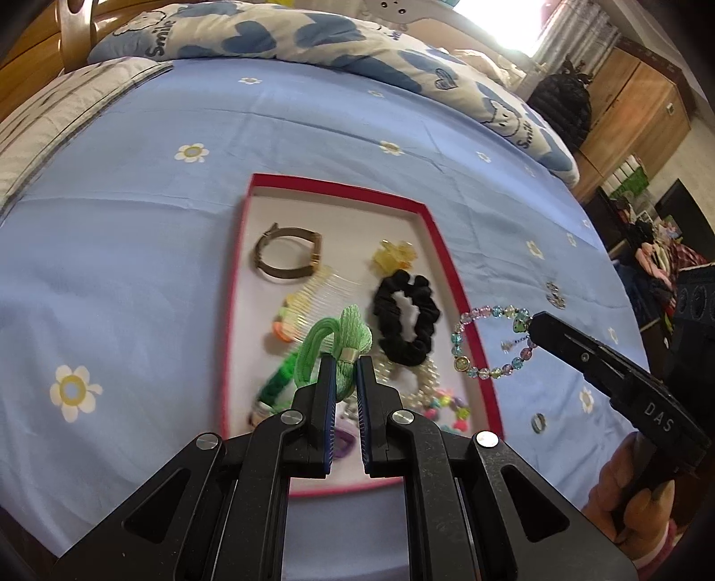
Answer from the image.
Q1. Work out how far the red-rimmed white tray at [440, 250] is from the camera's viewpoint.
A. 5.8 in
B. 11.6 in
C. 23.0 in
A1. B.

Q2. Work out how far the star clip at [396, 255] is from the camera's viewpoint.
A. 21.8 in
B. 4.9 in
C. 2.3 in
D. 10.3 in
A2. D.

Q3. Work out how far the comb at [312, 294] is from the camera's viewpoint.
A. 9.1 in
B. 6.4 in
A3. A.

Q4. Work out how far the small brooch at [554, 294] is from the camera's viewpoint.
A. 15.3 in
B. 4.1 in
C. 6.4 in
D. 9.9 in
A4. A.

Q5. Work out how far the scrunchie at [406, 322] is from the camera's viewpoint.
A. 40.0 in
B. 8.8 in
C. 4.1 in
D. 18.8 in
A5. B.

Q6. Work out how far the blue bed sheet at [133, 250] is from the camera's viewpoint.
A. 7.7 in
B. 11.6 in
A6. A.

